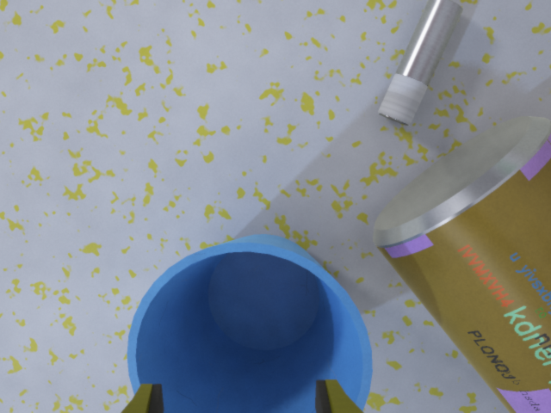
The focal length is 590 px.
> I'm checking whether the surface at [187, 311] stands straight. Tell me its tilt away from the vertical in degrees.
9°
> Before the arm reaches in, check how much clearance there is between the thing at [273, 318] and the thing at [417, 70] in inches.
2.5 in
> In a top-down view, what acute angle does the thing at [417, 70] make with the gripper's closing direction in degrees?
66°
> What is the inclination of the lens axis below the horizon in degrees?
82°
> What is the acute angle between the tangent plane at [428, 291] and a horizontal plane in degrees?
61°
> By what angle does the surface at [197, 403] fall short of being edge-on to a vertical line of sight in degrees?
9°
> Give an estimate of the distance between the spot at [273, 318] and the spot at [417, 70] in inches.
4.8 in
